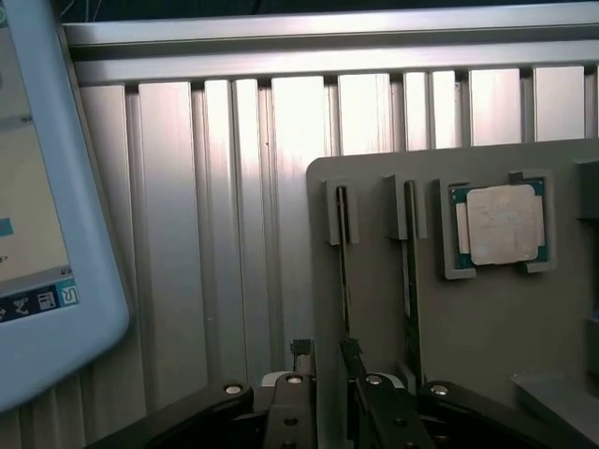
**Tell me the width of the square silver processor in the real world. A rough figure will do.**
5 centimetres

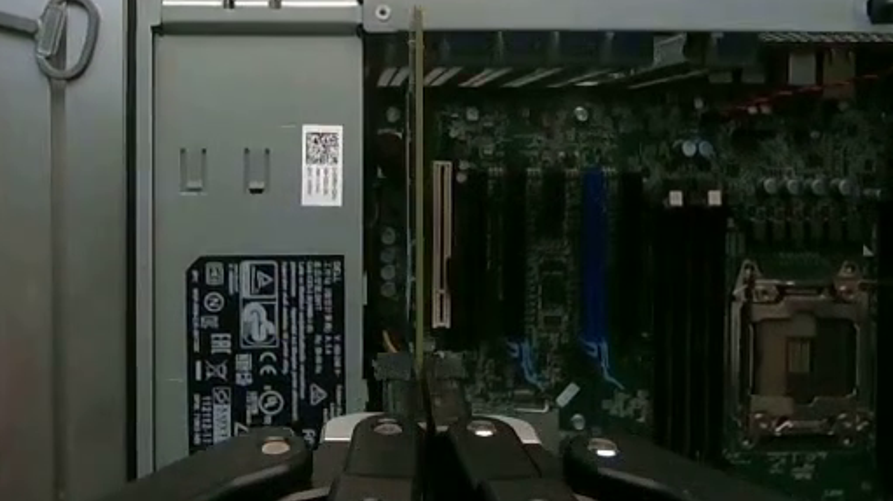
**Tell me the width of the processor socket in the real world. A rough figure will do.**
8 centimetres

